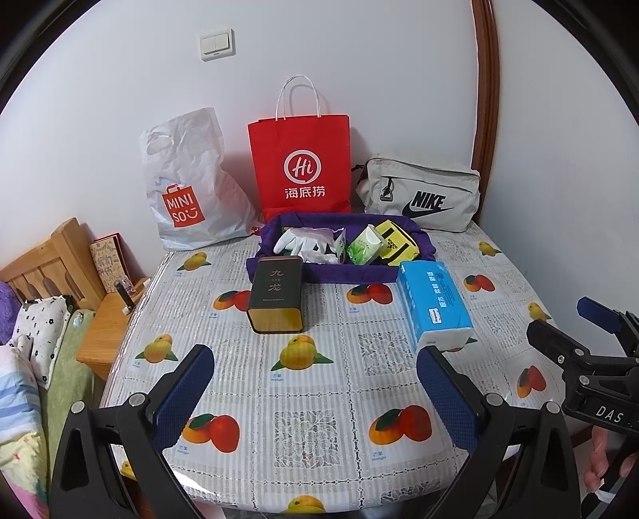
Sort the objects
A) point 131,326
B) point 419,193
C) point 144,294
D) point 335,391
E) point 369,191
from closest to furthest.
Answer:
point 335,391 < point 131,326 < point 144,294 < point 419,193 < point 369,191

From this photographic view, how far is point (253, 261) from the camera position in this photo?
43.7 centimetres

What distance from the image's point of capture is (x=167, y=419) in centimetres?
6.3

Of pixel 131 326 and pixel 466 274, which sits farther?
pixel 466 274

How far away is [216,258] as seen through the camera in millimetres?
529

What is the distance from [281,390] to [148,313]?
31.7cm

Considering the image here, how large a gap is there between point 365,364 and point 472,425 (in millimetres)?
280

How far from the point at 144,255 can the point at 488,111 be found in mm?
1280

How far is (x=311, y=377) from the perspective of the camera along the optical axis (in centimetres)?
31.6

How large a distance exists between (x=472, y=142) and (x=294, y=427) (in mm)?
926

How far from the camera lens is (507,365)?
0.943ft

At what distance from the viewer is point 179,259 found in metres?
0.535

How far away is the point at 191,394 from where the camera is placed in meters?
0.082

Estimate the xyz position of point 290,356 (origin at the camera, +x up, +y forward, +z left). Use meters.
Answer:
(-0.115, 0.344, 0.036)

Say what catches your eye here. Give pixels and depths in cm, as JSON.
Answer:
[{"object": "white Miniso bag", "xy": [187, 192], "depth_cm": 43.7}, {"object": "dark tin", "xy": [275, 296], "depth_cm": 35.1}, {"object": "grey Nike pouch", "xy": [419, 192], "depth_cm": 54.7}, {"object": "red paper bag", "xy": [301, 164], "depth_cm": 51.6}, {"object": "purple bin", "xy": [340, 274], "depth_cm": 44.3}, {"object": "yellow pouch", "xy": [397, 244], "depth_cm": 46.9}]

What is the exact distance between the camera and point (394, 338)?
36.1 cm

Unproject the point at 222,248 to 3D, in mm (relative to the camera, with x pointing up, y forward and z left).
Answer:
(70, 561, 225)

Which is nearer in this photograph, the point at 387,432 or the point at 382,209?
the point at 387,432
